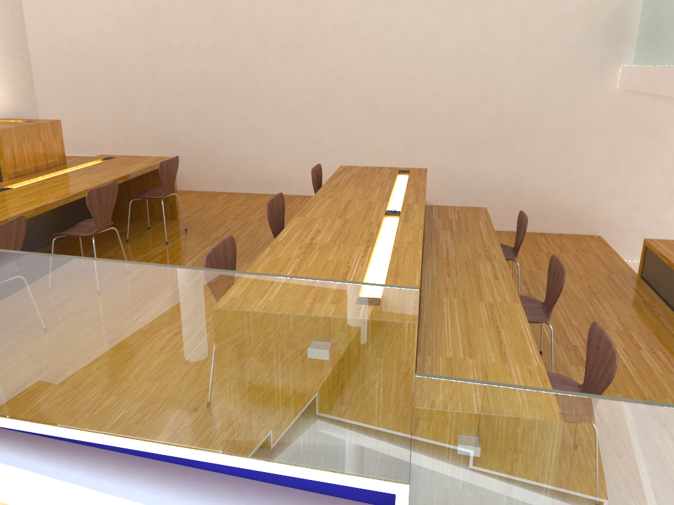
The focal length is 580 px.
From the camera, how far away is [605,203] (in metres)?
6.28

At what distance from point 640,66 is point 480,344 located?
4.34 metres

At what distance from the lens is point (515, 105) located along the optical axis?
612 centimetres

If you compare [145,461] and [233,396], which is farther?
[145,461]

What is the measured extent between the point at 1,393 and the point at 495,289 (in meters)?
2.45

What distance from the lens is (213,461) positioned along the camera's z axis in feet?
7.64

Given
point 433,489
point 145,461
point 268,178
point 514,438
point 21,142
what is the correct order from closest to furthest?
point 514,438 < point 433,489 < point 145,461 < point 21,142 < point 268,178

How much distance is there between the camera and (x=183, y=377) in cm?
224

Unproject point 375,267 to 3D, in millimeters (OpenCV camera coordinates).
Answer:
(177, 68, 2681)

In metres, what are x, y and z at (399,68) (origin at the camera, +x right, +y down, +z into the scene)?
(0.66, -1.95, 6.19)

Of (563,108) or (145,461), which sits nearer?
(145,461)

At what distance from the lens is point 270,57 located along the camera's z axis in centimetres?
636

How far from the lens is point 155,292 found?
2.15 metres

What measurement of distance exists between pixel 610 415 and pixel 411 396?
644 mm

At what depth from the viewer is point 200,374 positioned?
222 cm

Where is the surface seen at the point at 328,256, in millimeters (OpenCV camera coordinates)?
(-42, 20, 2752)

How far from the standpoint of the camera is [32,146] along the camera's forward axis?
4.72 metres

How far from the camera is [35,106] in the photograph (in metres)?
5.38

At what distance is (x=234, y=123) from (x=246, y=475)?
188 inches

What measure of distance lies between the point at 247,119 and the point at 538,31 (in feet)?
10.5

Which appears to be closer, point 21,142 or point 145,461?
point 145,461

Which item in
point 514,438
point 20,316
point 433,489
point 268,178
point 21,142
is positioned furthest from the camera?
point 268,178

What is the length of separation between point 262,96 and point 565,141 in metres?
3.30
